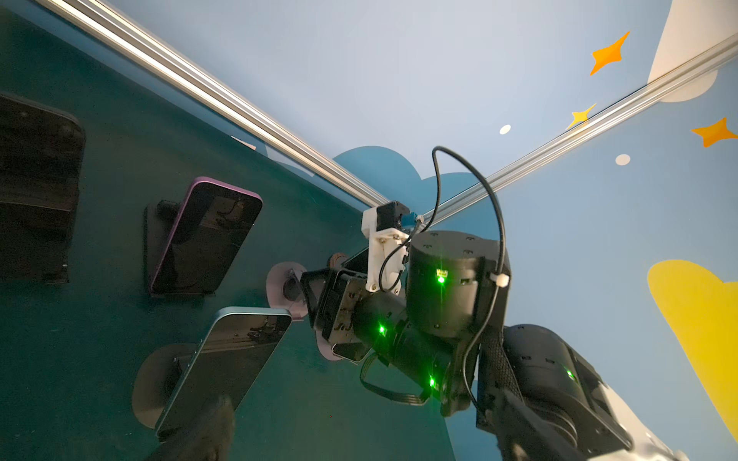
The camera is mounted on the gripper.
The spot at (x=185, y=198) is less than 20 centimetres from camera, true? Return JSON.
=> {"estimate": false}
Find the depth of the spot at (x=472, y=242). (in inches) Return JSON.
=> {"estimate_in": 7.2}
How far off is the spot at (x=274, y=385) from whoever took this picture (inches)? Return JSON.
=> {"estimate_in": 14.5}
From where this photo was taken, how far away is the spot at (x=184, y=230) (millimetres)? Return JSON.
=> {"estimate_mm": 252}
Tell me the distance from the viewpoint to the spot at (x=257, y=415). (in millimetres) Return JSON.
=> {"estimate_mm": 336}
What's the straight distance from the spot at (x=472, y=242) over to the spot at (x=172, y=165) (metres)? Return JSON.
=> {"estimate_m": 0.417}
